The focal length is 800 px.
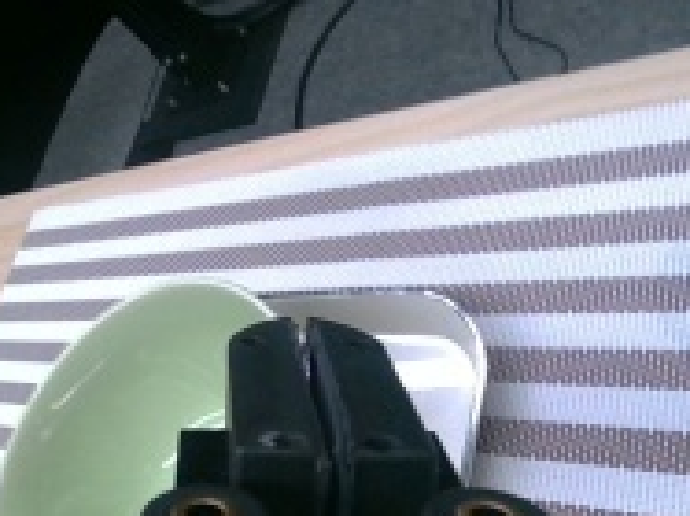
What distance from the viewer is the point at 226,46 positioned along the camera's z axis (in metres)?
1.69

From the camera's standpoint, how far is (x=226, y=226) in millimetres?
341

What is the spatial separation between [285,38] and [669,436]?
1498 mm

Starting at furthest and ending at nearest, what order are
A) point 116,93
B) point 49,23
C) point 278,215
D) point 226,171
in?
point 116,93, point 49,23, point 226,171, point 278,215

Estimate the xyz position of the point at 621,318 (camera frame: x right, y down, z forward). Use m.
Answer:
(0.075, 0.017, 0.237)

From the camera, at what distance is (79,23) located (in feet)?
5.05

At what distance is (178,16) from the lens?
5.202 ft

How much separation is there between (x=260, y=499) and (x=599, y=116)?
0.23m

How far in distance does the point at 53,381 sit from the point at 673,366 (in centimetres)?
18.2

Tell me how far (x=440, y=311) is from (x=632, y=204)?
0.206 ft

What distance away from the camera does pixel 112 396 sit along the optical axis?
25.8 cm

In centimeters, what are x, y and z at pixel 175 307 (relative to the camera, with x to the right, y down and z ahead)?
(-5.2, 1.5, 24.0)

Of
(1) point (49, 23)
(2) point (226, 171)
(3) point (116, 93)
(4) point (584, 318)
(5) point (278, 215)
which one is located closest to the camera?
(4) point (584, 318)

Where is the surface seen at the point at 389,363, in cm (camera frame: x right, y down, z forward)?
(0.5, 1.3, 10.1)

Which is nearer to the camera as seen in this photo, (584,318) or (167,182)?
(584,318)

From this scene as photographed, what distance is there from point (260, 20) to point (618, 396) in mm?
1565

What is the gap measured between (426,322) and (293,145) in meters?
0.12

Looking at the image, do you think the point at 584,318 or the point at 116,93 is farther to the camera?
the point at 116,93

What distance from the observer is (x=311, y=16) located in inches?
63.43

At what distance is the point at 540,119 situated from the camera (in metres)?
0.28

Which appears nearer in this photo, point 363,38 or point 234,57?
point 363,38

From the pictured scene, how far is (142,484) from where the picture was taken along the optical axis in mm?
265

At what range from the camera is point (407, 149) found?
1.013 ft
